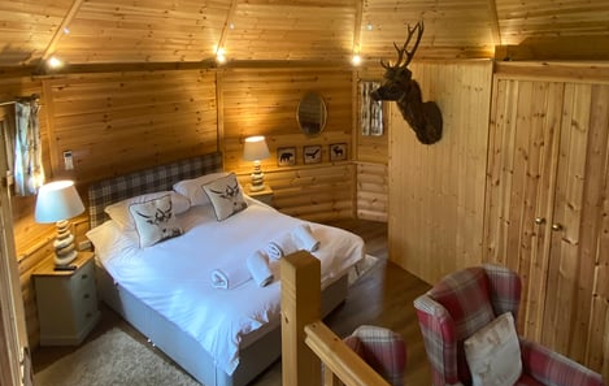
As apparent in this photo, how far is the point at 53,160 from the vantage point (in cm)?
473

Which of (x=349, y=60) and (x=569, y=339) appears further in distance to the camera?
(x=349, y=60)

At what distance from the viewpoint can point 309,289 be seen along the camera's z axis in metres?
1.41

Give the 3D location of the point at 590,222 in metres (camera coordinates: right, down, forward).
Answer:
(2.20, 0.22, 3.45)

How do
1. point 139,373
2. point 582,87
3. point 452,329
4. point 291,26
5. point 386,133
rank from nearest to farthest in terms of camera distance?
point 452,329
point 582,87
point 139,373
point 291,26
point 386,133

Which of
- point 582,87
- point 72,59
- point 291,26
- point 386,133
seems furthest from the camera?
point 386,133

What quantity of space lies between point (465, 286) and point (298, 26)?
12.6 ft

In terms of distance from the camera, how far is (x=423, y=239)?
5.18m

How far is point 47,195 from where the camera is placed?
414cm

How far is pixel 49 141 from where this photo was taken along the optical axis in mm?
4671

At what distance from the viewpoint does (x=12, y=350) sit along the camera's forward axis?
2.16 meters

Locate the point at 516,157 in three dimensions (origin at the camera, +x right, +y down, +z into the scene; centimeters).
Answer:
(185, -31, 393)

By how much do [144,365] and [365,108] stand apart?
176 inches

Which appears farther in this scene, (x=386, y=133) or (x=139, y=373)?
(x=386, y=133)

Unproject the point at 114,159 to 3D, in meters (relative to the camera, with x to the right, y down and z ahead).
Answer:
(-2.10, -0.39, 5.27)

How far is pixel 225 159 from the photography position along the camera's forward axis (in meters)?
6.39

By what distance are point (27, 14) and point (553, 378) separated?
14.9 ft

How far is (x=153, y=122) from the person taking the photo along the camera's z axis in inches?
219

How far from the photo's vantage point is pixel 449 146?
15.2ft

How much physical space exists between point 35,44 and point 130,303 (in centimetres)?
246

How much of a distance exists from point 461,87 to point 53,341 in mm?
4407

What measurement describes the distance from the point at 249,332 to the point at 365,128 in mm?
4181

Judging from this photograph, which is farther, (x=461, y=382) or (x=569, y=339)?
(x=569, y=339)
